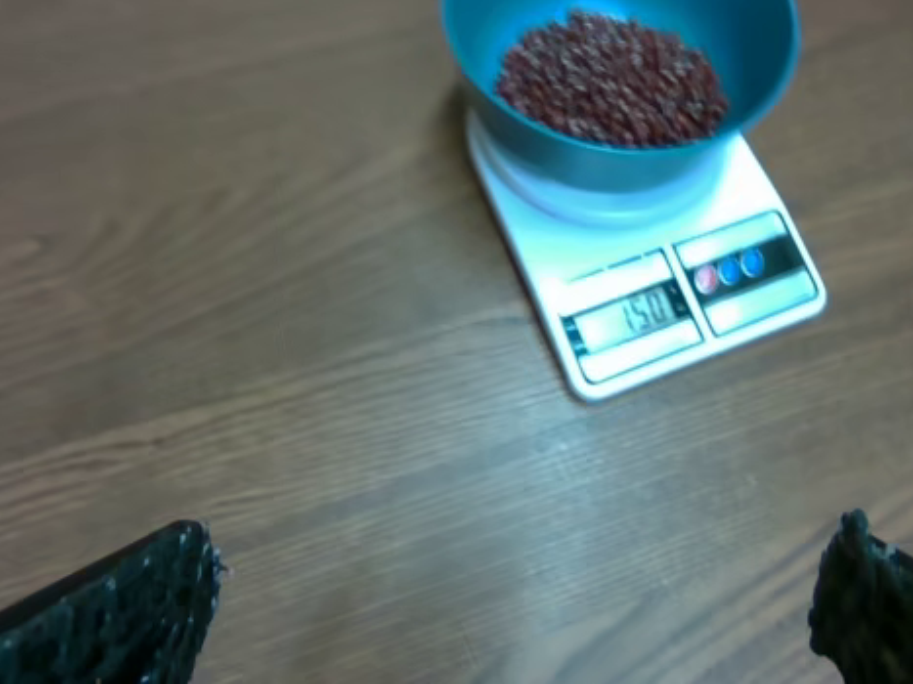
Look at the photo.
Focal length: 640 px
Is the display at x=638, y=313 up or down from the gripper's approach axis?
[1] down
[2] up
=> 1
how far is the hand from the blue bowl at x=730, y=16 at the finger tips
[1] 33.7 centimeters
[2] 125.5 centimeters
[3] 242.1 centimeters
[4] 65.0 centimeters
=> 1
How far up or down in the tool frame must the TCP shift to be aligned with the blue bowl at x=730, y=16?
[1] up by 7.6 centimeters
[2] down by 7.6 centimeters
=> 1
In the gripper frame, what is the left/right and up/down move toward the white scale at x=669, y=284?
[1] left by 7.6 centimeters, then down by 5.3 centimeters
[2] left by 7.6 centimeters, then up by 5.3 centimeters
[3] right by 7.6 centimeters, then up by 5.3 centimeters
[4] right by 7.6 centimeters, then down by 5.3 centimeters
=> 4
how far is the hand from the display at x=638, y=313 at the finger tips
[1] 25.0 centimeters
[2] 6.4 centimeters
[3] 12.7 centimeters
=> 1
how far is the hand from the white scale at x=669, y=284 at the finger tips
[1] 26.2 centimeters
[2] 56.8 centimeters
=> 1
